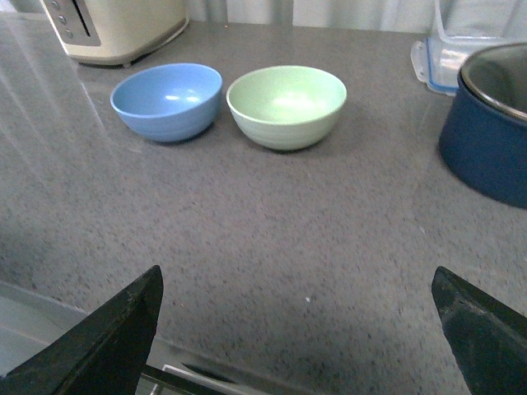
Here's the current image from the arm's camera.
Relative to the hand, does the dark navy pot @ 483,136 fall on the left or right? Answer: right
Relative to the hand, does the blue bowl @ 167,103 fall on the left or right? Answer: left
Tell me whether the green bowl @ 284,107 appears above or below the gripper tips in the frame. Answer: Above
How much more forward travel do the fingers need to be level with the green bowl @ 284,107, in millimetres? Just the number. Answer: 357
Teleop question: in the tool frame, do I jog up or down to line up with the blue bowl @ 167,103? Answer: down
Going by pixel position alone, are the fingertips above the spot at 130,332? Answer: Yes
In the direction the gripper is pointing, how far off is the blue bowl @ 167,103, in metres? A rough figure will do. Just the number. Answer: 0.38
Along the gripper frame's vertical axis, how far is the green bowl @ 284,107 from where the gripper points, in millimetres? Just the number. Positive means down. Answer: 39
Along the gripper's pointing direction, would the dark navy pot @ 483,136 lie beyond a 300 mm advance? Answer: No
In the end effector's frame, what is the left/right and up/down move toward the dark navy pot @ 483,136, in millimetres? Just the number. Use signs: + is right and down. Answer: 185, 24
